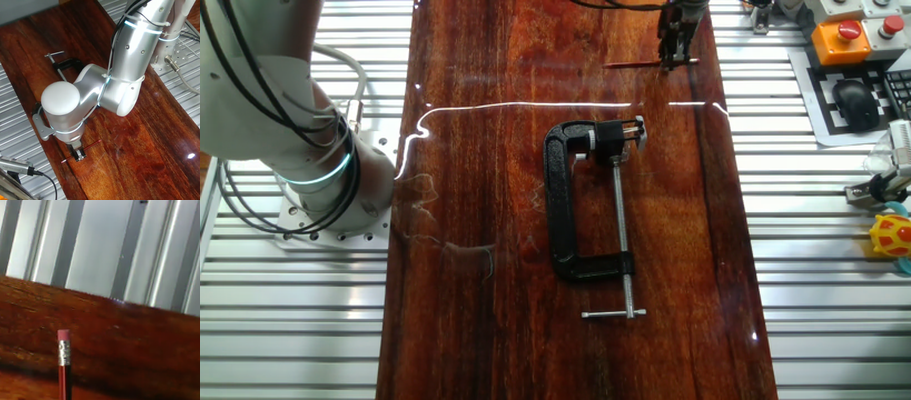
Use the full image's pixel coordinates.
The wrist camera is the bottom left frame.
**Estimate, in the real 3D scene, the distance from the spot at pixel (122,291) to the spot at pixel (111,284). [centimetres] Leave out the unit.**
0.9

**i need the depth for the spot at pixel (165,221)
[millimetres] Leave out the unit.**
302

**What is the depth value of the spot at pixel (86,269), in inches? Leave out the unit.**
11.9

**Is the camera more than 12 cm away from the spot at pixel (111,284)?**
Yes

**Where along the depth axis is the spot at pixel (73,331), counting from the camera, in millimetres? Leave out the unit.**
299

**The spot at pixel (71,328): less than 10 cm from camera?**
No

